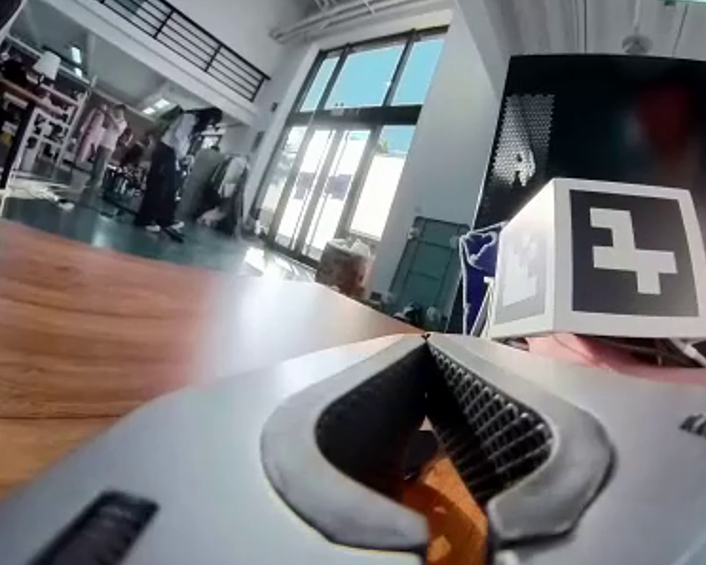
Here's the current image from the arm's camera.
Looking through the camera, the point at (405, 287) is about 10.6 ft away.
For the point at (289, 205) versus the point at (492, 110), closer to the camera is the point at (492, 110).
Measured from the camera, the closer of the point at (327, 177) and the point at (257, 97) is the point at (327, 177).
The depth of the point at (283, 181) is 17.6 ft.
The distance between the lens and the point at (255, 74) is 18.1 ft.
